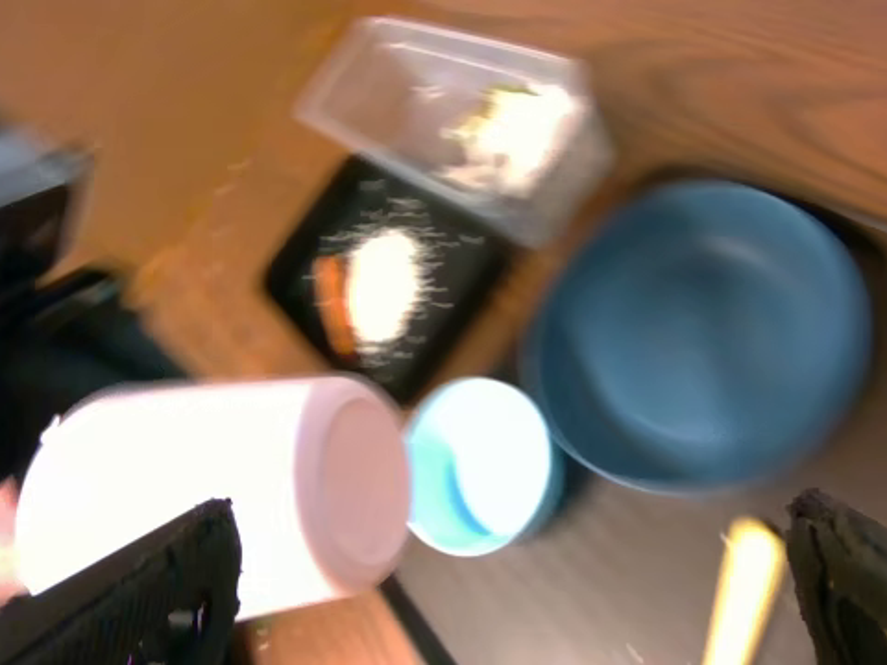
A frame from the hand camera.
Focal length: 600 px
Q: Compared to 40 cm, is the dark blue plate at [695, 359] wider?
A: No
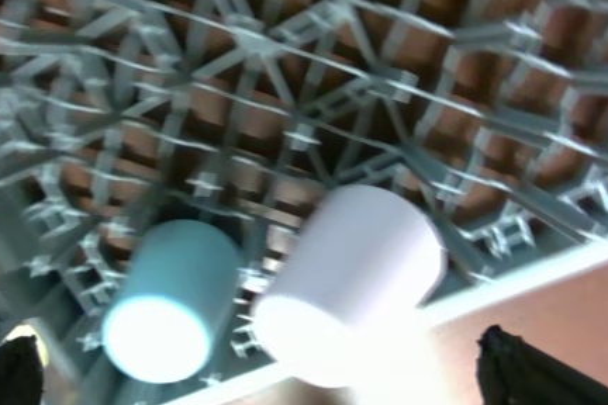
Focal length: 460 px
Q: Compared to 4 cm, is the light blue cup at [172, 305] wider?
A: Yes
